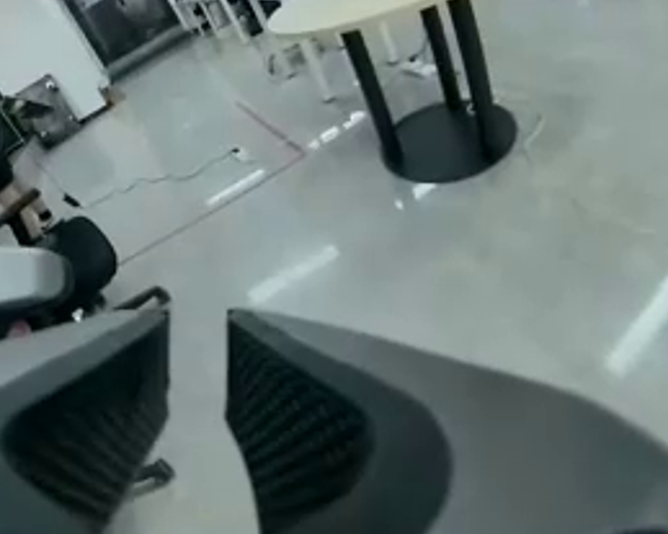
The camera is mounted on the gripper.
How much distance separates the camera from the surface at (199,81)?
~3.57 m
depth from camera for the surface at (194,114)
~2.91 m
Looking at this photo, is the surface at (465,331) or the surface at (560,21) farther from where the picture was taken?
the surface at (560,21)
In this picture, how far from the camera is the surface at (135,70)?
~4.51 m
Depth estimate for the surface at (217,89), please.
~3.15 m
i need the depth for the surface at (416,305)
~1.19 m
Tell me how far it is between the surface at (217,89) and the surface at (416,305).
~2.87 m
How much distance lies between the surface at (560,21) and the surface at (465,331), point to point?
~1.87 m
